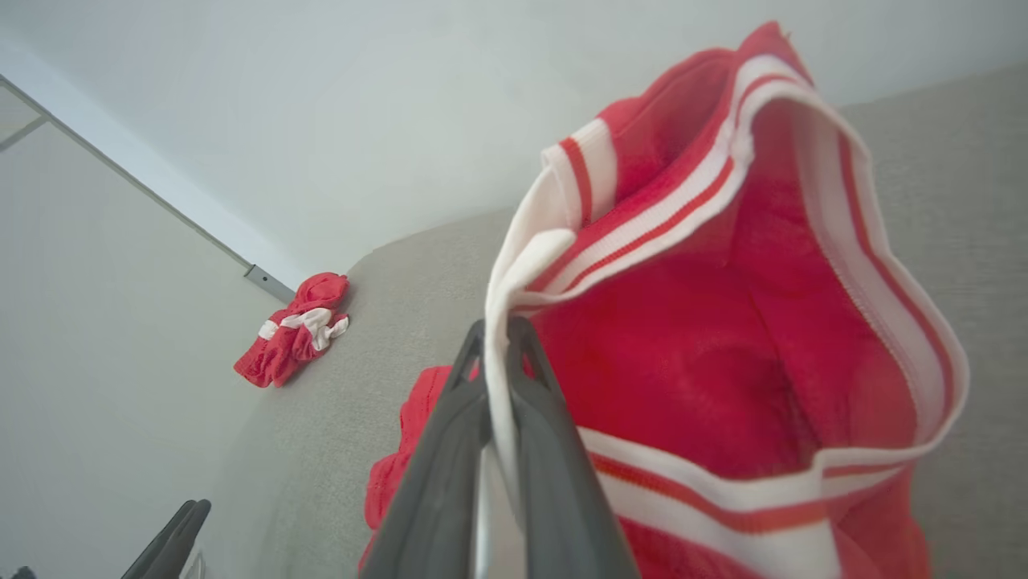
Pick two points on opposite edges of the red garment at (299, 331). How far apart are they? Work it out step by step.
Real span ≈ 18.7 cm
Edge pixels: (251, 382), (348, 281)
Span in pixels = √((348 − 251)² + (382 − 281)²) = 140 px
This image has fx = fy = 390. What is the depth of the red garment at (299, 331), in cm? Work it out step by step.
Depth = focal length × real span / span in pixels = 390 × 18.7 / 140 = 52.1 cm
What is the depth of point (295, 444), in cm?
42.1
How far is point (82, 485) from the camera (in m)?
0.782
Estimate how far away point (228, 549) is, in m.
0.410
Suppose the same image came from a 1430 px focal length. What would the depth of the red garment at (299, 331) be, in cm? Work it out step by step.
Depth = focal length × real span / span in pixels = 1430 × 18.7 / 140 = 191.0 cm
